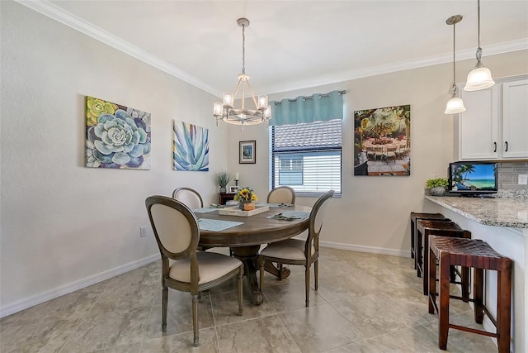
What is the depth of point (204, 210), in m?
2.585
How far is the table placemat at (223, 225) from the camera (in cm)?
190.1
